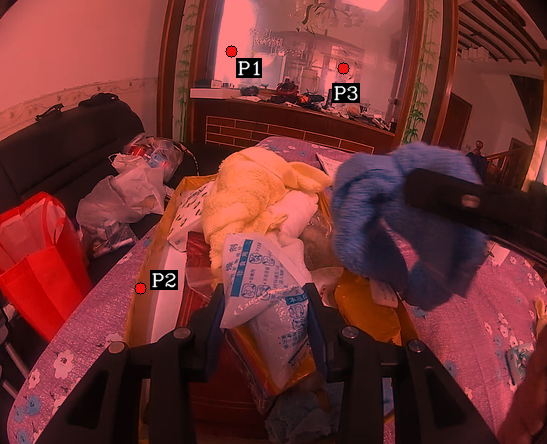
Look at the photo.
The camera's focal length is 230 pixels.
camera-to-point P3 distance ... 1081 millimeters
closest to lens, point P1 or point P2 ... Point P2
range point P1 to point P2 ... 1590 millimeters
